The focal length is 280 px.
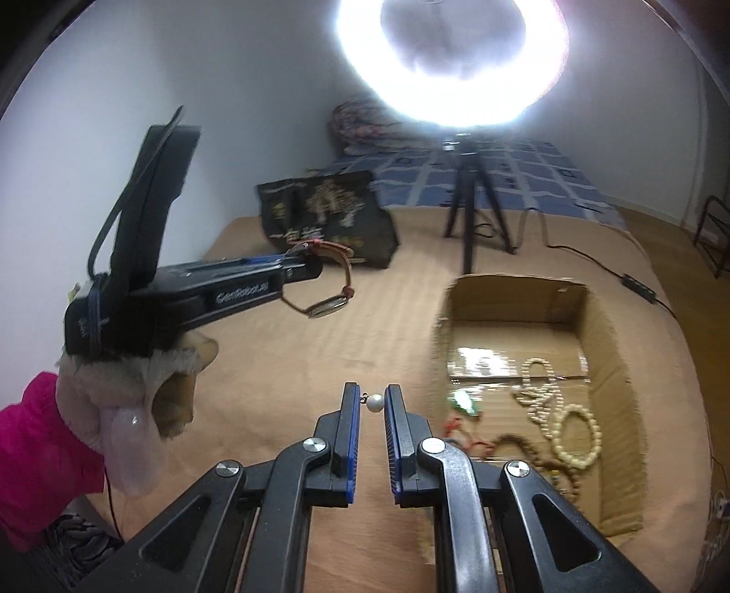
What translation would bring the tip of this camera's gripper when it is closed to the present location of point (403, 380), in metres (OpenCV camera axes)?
(0.036, 0.028, 0.152)

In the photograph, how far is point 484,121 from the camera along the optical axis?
251mm

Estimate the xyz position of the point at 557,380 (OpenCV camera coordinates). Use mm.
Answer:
(193, 64, 231)

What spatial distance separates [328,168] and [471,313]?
3.170ft

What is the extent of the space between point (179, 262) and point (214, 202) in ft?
0.610

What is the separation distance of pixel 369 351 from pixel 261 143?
0.775m

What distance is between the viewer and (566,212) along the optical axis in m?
0.482

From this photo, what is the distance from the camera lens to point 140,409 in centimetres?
9.7

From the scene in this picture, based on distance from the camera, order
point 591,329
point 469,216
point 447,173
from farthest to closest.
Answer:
point 447,173 → point 469,216 → point 591,329

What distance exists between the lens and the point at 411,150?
3.189 feet

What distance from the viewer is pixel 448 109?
0.256 meters

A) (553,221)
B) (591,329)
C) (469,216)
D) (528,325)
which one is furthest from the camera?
(553,221)

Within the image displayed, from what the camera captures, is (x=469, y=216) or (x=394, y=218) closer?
(x=469, y=216)

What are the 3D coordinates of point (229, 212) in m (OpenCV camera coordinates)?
(-0.380, -0.290, 0.672)

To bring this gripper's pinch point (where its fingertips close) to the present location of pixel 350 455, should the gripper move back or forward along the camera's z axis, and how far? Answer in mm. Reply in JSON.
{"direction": "back", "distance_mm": 56}

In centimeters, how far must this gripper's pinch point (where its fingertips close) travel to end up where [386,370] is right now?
16.8

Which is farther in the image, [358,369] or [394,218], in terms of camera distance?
[394,218]

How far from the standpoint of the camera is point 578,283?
23.6 cm

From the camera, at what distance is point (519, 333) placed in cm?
28.1

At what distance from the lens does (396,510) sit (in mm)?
192

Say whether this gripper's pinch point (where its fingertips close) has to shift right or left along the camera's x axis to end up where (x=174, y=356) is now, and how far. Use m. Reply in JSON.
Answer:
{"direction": "left", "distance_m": 0.098}

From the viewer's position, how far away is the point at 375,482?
21.3cm

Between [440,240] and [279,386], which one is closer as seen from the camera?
[279,386]

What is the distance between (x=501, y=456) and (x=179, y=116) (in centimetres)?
31.3

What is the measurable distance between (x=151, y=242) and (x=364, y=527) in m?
0.244

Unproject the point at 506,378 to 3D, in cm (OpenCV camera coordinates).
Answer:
(13.8, 6.1, 25.0)

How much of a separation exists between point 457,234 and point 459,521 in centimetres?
47.7
